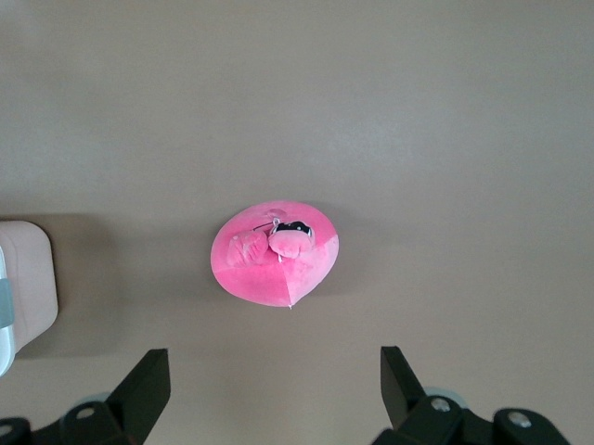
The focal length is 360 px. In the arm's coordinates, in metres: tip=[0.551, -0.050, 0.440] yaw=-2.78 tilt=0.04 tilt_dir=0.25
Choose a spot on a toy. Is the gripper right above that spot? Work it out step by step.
Toy: at (276, 252)
Where the gripper would land: (297, 248)
Error right in the picture: about -0.026 m
Error up in the picture: about -0.007 m
Picture right, in the arm's axes = (cos(yaw), sin(yaw)) = (cos(-2.78), sin(-2.78)) = (-0.935, -0.354)
Picture up, in the arm's axes = (-sin(yaw), cos(yaw)) = (0.354, -0.935)
Move = error right * picture right + error up * picture up = -0.026 * (-0.935, -0.354) + (-0.007) * (0.354, -0.935) = (0.022, 0.016) m
New position = tip + move = (0.551, -0.050) + (0.022, 0.016) = (0.573, -0.034) m
Distance to move = sqrt(0.022^2 + 0.016^2) = 0.027 m
Lined up (within 0.02 m)? 0.027 >= 0.02, so no
